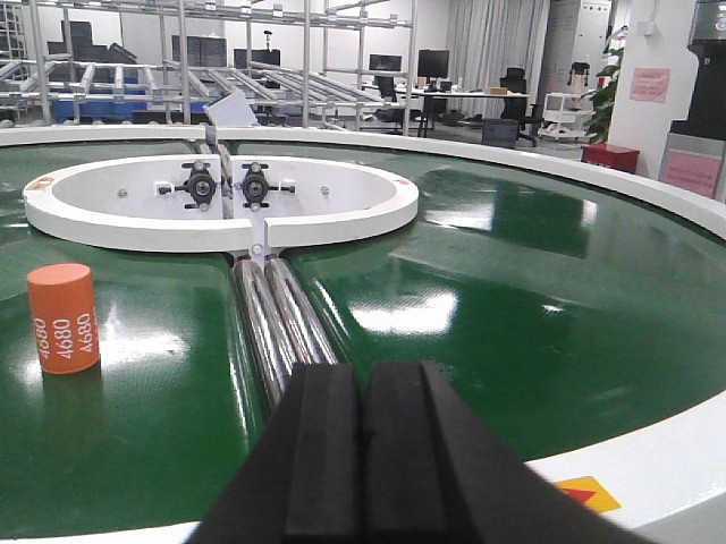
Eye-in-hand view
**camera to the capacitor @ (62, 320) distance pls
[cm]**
approx. 42.9 centimeters

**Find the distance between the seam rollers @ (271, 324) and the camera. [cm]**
approx. 54.2 centimeters

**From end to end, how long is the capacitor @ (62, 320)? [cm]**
approx. 8.6 centimeters

